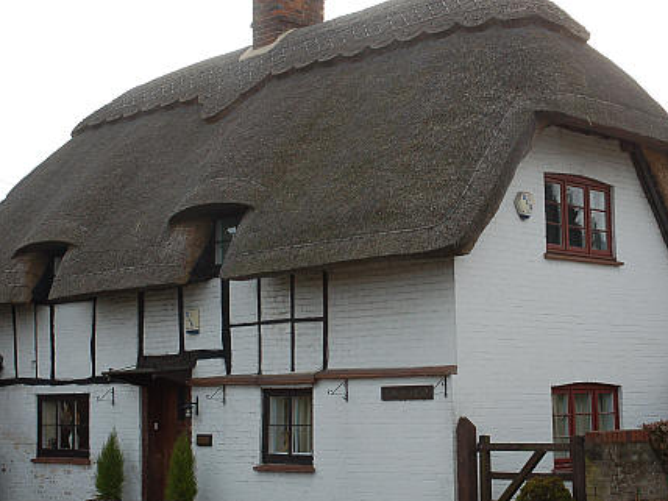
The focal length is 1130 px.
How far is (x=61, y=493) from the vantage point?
1828 centimetres

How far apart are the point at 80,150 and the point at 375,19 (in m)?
7.15

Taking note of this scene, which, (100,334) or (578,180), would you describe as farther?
(100,334)

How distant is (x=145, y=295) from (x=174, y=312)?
74cm

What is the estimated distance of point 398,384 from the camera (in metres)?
13.2

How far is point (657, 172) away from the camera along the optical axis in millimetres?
15793

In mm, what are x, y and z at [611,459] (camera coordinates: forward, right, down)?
(11317, 2794, 2110)

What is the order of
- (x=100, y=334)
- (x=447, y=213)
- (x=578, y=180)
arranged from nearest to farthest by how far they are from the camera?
(x=447, y=213) → (x=578, y=180) → (x=100, y=334)

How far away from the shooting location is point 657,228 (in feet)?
53.4

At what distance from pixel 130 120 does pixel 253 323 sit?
724 centimetres

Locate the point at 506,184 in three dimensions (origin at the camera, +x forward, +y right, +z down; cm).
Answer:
(1275, 195, -74)

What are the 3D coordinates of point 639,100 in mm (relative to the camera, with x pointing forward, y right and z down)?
(15130, 4118, -2024)

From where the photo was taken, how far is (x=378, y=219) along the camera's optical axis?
1290 cm

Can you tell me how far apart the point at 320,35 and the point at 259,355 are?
5.49 meters

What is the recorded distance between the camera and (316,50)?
57.0 feet

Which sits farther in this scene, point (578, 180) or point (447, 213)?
point (578, 180)

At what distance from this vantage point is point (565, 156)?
1487 cm

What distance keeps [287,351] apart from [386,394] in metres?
1.89

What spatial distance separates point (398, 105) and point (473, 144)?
194 centimetres

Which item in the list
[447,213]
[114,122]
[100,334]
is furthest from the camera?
[114,122]

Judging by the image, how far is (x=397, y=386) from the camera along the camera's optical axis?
13240mm

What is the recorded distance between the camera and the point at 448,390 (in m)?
12.7
